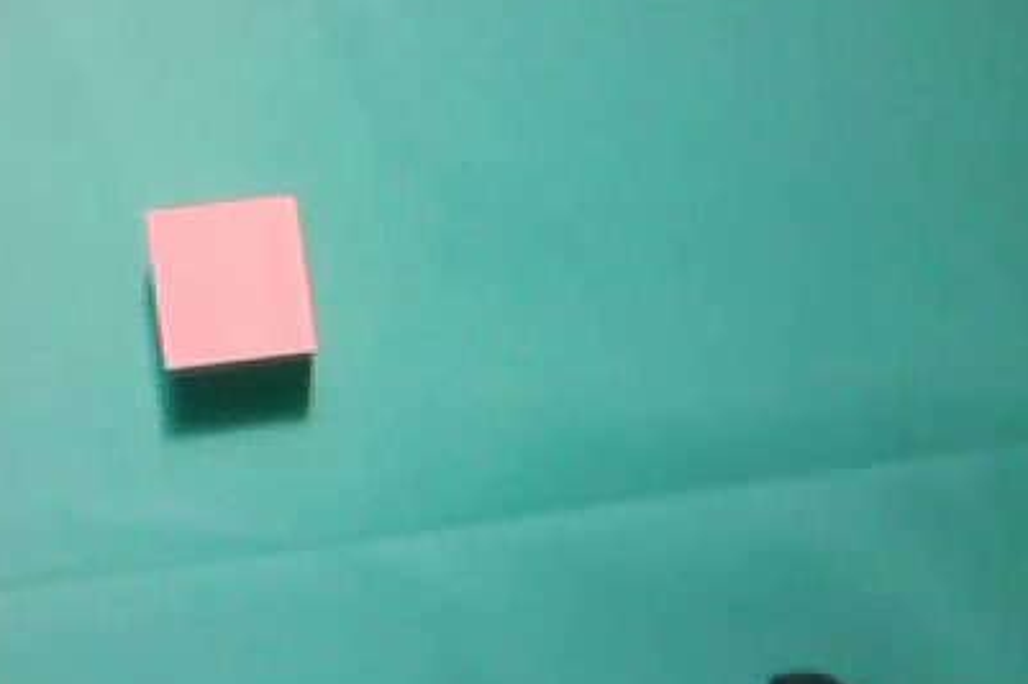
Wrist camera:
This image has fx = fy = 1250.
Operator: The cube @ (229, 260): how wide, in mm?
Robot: About 30 mm, judging by the image.
